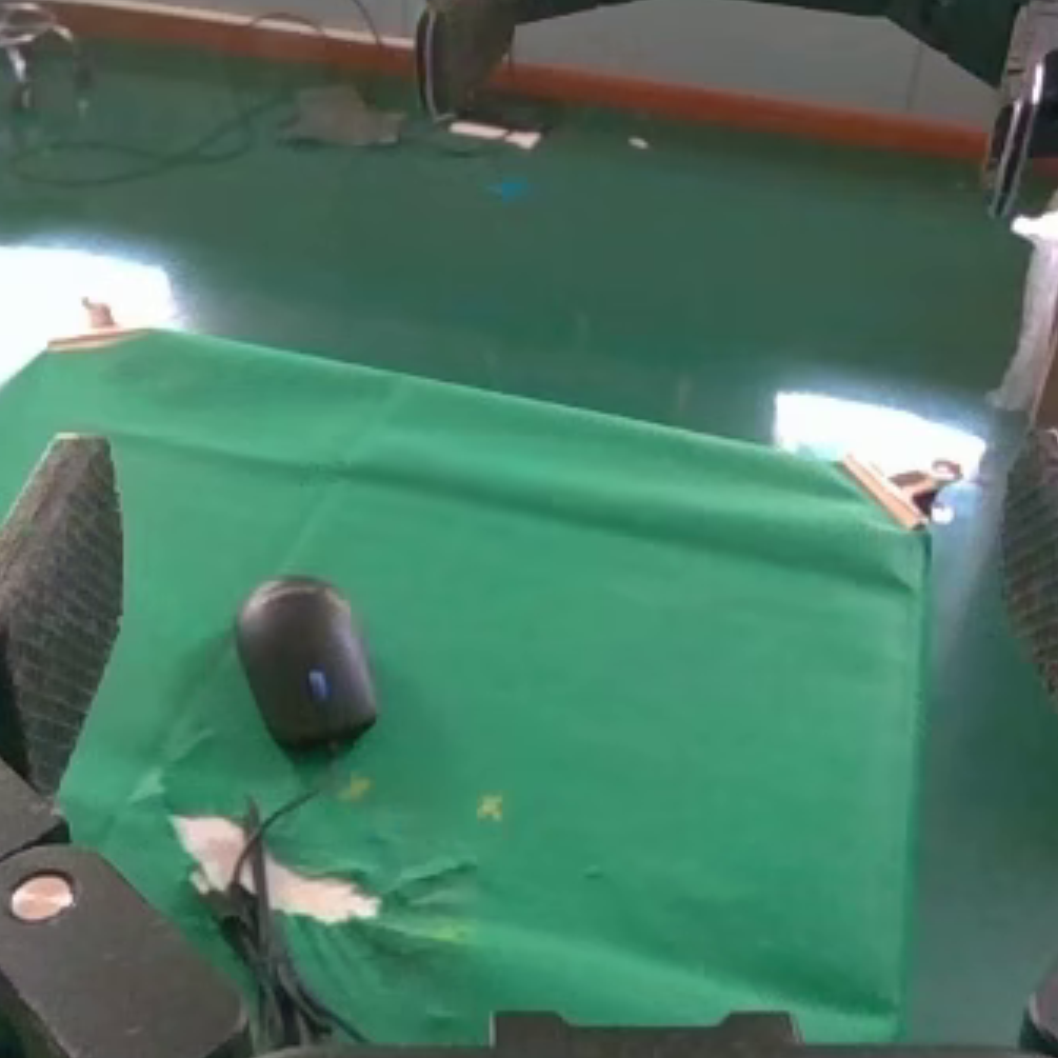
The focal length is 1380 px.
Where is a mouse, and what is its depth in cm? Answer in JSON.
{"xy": [304, 664], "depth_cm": 65.0}
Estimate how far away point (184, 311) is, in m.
2.44
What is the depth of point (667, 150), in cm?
309.1
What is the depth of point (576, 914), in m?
0.59
